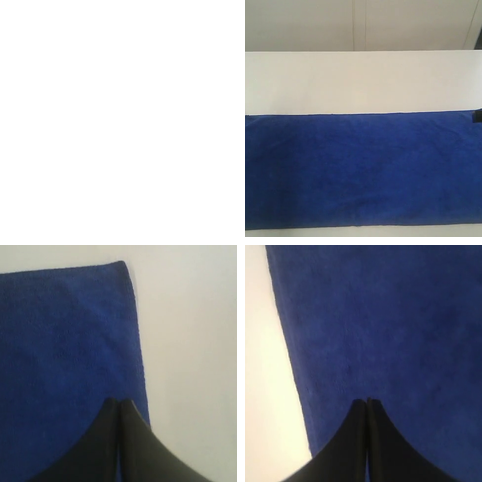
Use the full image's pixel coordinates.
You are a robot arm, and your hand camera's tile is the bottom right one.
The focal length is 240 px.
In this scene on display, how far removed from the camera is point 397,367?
0.18 metres

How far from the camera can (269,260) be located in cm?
18.1

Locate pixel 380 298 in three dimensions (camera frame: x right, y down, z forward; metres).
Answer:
(0.013, -0.048, 0.179)

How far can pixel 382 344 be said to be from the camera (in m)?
0.18

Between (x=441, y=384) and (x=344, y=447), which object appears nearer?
(x=344, y=447)

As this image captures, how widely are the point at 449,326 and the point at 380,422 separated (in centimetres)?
11.4

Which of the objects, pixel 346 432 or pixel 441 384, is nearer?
pixel 346 432

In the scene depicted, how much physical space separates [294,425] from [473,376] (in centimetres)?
13.8

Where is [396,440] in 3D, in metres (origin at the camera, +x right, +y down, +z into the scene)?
(0.011, 0.025, 0.082)

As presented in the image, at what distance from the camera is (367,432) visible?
0.09m

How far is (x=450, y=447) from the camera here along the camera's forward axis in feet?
0.60

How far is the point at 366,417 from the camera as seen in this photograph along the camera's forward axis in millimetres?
97

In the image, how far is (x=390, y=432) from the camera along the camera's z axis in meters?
0.09

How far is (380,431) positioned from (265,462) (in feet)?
0.45

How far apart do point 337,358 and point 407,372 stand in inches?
2.09

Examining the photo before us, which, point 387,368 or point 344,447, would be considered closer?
point 344,447

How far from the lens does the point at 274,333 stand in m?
0.18

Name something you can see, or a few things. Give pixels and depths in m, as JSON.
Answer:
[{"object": "blue towel", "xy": [403, 333], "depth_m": 0.180}]
